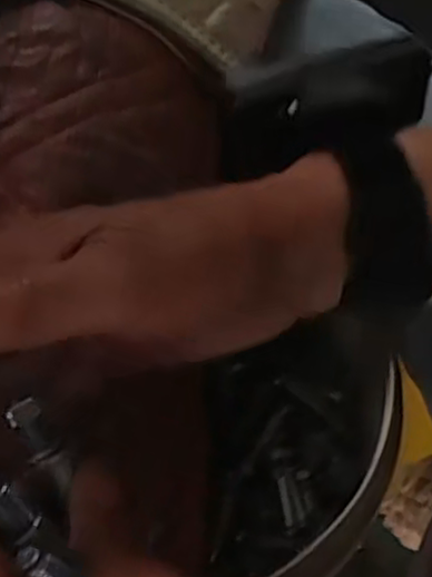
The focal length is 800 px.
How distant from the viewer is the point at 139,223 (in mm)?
229

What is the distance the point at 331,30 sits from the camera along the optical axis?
18.22 inches

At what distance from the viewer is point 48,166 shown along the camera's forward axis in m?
0.367

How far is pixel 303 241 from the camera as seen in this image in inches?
9.25

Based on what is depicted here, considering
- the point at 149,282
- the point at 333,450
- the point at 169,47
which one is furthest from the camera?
the point at 333,450

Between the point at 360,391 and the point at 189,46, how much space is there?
0.812ft

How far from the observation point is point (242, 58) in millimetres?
429

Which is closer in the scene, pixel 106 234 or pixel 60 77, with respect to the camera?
pixel 106 234

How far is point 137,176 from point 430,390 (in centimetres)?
20.1

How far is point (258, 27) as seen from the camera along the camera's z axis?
1.452 ft

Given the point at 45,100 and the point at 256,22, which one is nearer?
the point at 45,100

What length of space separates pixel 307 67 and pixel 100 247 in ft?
0.318

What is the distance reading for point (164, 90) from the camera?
0.414 m

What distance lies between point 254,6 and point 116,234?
0.263 metres

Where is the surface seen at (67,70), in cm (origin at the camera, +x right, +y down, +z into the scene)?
(-7.1, -10.4, 39.5)

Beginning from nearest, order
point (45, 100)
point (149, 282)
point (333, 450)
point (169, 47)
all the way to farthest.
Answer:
point (149, 282) → point (45, 100) → point (169, 47) → point (333, 450)

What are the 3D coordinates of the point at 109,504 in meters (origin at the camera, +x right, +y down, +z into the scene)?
(-0.033, 0.066, 0.242)

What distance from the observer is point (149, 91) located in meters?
0.409

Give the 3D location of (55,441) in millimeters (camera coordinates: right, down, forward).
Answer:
(-50, 48, 247)

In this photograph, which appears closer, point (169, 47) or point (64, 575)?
point (64, 575)

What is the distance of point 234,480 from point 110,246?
1.060 ft

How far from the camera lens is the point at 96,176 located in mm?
375

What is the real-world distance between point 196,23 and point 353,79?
182mm
